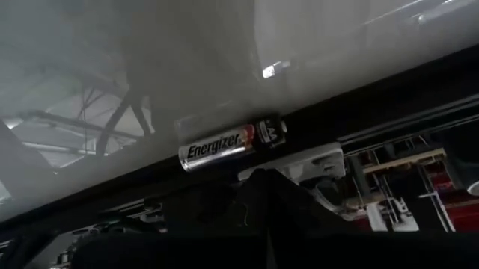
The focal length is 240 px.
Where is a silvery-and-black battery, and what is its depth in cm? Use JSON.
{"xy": [257, 137], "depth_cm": 9.8}
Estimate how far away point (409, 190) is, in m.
2.58
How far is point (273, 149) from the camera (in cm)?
11.0
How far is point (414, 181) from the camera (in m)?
2.60
